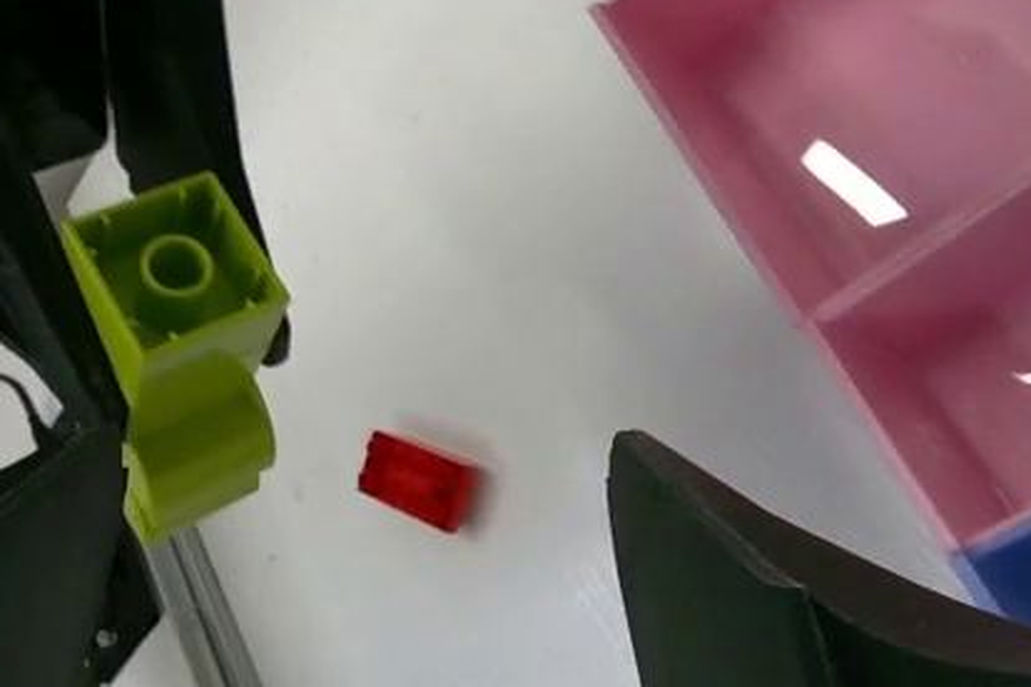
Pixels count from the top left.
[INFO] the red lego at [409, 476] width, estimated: 1.2 inches.
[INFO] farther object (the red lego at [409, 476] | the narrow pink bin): The red lego.
